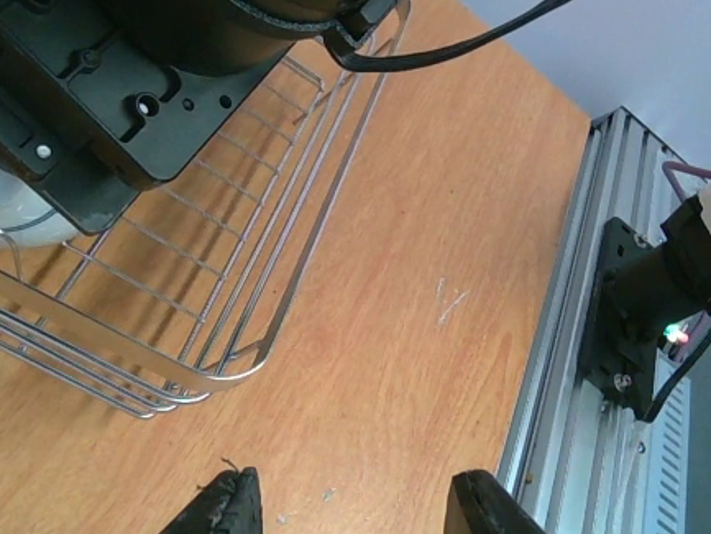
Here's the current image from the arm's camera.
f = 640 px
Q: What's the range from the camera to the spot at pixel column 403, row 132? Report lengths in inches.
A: around 20.8 in
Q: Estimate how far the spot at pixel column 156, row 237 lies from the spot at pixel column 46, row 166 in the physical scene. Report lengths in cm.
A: around 20.1 cm
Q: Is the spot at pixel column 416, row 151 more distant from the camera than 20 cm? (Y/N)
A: Y
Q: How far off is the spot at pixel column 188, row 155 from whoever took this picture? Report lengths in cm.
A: around 16.5 cm
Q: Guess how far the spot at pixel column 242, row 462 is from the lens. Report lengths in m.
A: around 0.325 m
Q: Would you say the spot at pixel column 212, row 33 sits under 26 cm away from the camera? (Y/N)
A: Y
